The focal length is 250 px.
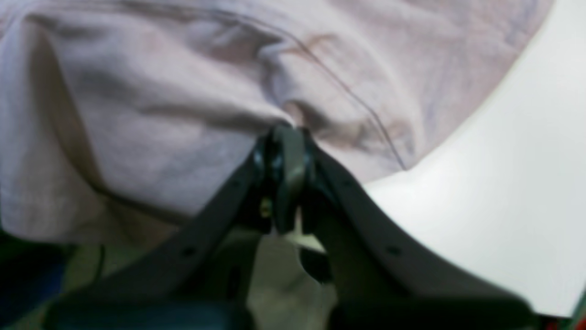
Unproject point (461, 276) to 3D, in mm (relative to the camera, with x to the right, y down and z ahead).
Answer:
(35, 23, 52)

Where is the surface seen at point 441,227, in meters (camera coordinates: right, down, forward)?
(0.075, 0.032, 0.128)

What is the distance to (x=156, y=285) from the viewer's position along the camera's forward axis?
48 millimetres

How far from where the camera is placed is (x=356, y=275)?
6.7 cm

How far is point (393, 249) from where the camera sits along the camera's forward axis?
5.8cm

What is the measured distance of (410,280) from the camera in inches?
1.95

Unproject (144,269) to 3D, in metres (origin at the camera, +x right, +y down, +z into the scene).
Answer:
(-0.031, 0.022, 0.052)

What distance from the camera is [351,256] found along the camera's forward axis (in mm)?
69

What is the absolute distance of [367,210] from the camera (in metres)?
0.071

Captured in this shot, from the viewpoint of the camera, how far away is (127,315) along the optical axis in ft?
0.123

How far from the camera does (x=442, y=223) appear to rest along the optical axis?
0.419ft

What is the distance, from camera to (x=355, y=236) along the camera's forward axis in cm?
6.4
